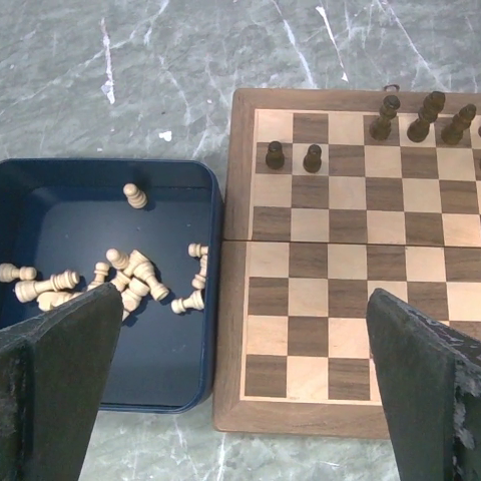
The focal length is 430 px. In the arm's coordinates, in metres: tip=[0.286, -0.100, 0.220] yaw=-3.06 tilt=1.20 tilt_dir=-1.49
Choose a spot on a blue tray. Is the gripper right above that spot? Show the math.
Blue tray: at (56, 200)
Where the gripper would land: (255, 343)
Error right in the picture ≈ -0.181 m
Error up in the picture ≈ 0.125 m
Picture right, in the arm's axes = (cos(yaw), sin(yaw)) = (cos(-3.06), sin(-3.06)) = (-0.997, -0.082)
Picture up, in the arm's axes = (-sin(yaw), cos(yaw)) = (0.082, -0.997)
Move = error right × picture right + error up × picture up = -0.181 × (-0.997, -0.082) + 0.125 × (0.082, -0.997) = (0.191, -0.110) m
New position = tip + move = (0.286, -0.100) + (0.191, -0.110) = (0.477, -0.210) m
Length of the move = √(0.191² + (-0.110)²) = 0.220 m
Lined up (within 0.02 m)? 0.220 ≥ 0.02, so no
